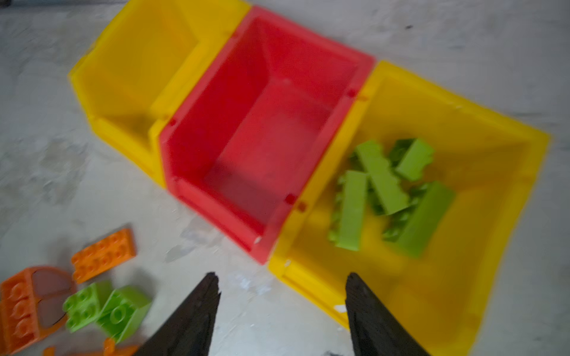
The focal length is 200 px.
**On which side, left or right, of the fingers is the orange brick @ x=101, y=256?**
left

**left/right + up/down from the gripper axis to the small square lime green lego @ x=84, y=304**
7.8 inches left, then 4.4 inches down

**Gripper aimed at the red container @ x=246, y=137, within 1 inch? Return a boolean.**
false

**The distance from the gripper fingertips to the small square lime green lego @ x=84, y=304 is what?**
approx. 9.3 inches

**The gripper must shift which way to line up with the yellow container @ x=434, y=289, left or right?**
right

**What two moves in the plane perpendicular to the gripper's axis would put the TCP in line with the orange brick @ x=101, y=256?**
7.6 inches left, then 3.3 inches down

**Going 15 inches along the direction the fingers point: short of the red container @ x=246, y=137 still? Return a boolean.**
false

